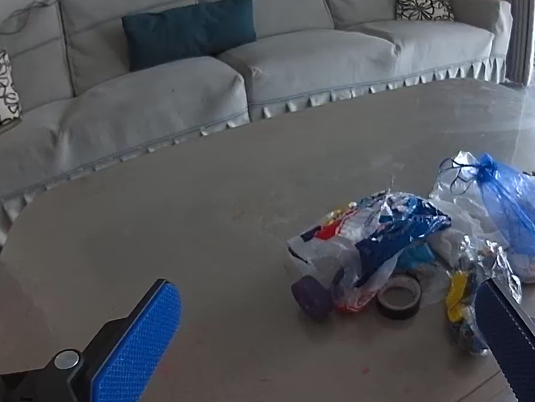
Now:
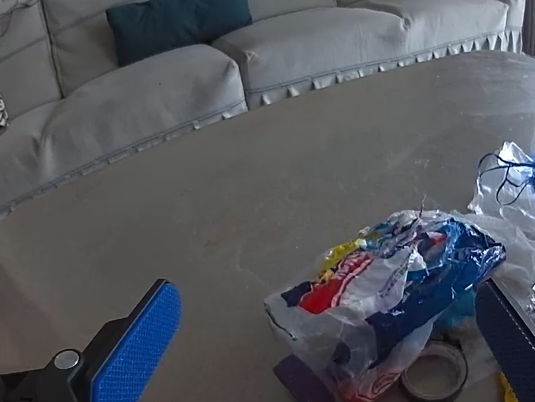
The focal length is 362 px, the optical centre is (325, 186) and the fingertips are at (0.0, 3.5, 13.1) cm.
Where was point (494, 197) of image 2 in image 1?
[449, 190]
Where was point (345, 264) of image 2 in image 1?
[343, 213]
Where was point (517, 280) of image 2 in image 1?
[456, 239]
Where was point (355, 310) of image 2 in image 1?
[348, 238]
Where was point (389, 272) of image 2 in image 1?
[370, 212]
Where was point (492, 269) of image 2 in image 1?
[440, 230]
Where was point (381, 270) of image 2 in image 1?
[365, 212]
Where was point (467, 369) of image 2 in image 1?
[421, 293]
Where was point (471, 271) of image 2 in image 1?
[424, 228]
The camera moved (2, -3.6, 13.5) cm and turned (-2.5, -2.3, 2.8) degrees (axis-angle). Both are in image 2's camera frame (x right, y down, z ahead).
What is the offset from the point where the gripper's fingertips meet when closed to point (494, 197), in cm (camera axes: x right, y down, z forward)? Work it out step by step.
Same point in image 1: (449, 190)
Lens distortion: too large to triangulate
Estimated depth: about 33.3 cm
Right of the camera: about 16.9 cm
Down from the camera: about 1.1 cm
Offset = (right, down, depth) - fingertips = (16.9, 1.1, 33.3) - (0.0, 3.5, 13.1) = (16.9, -2.4, 20.2) cm
Between the fingers? no
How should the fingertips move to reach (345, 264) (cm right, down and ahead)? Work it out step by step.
Same point in image 1: (343, 213)
Lens distortion: small
Without the rotation = (343, 213) rotated by (2.5, 2.3, -2.8) degrees = (358, 196)
Shift in y = 196 - 264 = -68 px
Pixels from centre = 196 - 186 = 10 px
Depth = (focal length * move down - pixels from centre * move ahead) / shift = (362 * (-3.6) - 10 * 13.5) / (-68) = (-1303.2 - 135) / (-68) = -1438.2 / (-68) = 21.2 cm
Right of the camera = (x - centre x) * depth / focal length = (345 - 325) * 21.2 / 362 = 1.2 cm
Down from the camera = (y - centre y) * depth / focal length = (264 - 186) * 21.2 / 362 = 4.6 cm
Offset = (right, down, depth) - fingertips = (1.2, 4.6, 21.2) - (0.0, 3.5, 13.1) = (1.2, 1.1, 8.1) cm
Between the fingers? no
